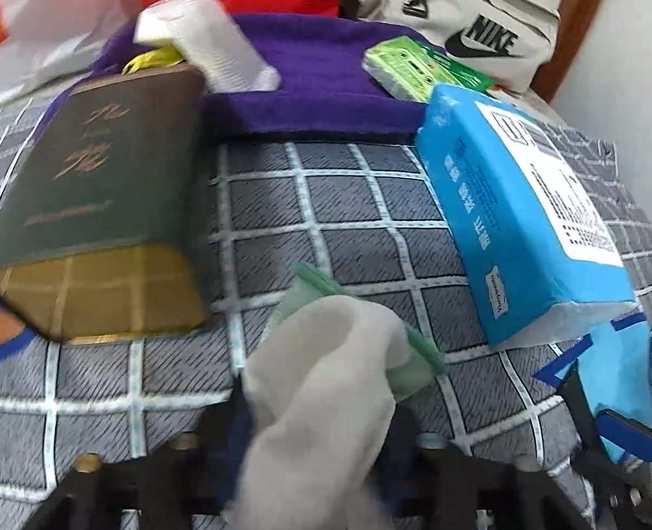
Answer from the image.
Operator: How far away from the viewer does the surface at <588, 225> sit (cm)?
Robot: 13.3 cm
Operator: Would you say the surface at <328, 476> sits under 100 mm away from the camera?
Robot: yes
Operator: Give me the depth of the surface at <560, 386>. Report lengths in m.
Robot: 0.141 m
